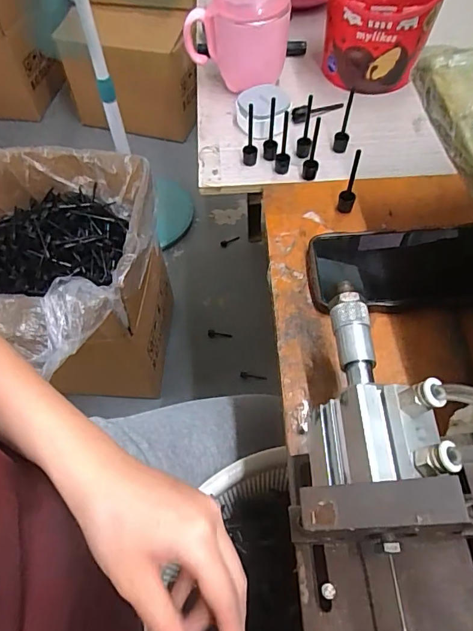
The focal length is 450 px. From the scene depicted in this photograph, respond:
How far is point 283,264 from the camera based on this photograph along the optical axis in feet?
1.315

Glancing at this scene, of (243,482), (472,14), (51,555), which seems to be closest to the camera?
(51,555)

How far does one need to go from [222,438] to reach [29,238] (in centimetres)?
61.7

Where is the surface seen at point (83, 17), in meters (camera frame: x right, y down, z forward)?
(-0.324, -0.622, 0.971)

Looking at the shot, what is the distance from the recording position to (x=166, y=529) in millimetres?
236

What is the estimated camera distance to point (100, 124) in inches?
65.80

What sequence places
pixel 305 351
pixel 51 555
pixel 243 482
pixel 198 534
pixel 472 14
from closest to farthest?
1. pixel 198 534
2. pixel 51 555
3. pixel 305 351
4. pixel 243 482
5. pixel 472 14

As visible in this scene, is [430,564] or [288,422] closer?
[430,564]

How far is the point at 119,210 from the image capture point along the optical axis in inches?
37.21

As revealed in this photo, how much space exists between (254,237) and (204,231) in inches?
6.29

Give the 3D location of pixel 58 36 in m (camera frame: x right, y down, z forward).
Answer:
(-0.555, -0.860, 1.425)

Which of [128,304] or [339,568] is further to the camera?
[128,304]

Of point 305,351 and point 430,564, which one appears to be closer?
point 430,564

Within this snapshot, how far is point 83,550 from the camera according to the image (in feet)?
0.955

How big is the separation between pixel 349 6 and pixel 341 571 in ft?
1.665

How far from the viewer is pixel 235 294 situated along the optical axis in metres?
1.280

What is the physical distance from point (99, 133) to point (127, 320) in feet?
3.838

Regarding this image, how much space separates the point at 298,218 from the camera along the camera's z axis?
430mm

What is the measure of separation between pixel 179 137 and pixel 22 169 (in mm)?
789

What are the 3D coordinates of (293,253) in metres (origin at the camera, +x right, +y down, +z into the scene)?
(0.050, -0.054, 0.408)

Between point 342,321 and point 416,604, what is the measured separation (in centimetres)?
16.0

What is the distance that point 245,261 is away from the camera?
133.9 cm

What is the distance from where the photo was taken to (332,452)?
24.3 centimetres
